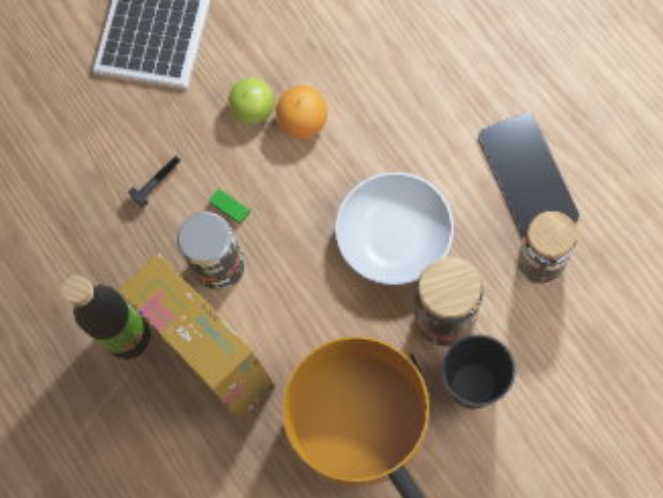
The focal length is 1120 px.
What is the true 3D distance from the jar @ (546,246) to the bottle @ (106,318)?
Answer:
about 51 cm
Estimate how far from the lens point (100,334) is.
Answer:
about 129 cm
From the box @ (198,336), how far is point (204,287)?
Answer:
about 24 cm
the depth at the bottle @ (106,318)?
Answer:
about 127 cm
Between point (360,350) and point (100,334), how far is it?
Answer:
about 31 cm
I want to know how far point (236,261) is from point (188,350).
Answer:
about 21 cm
Looking at this photo, what's the depth of point (204,287)?
Answer:
about 144 cm
